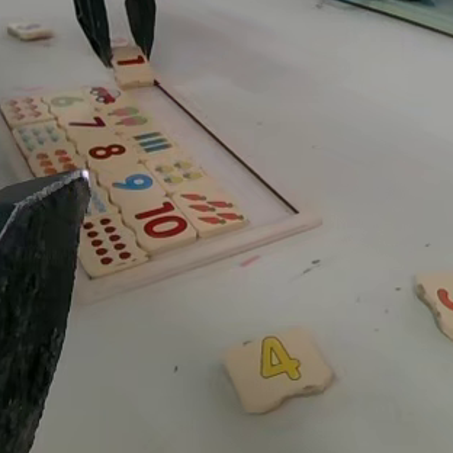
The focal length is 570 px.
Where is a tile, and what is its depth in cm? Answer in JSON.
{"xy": [278, 368], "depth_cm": 21.0}
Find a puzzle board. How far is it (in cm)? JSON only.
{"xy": [58, 135], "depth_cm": 34.4}
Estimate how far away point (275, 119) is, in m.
0.394
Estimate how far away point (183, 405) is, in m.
0.200
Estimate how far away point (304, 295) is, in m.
0.252
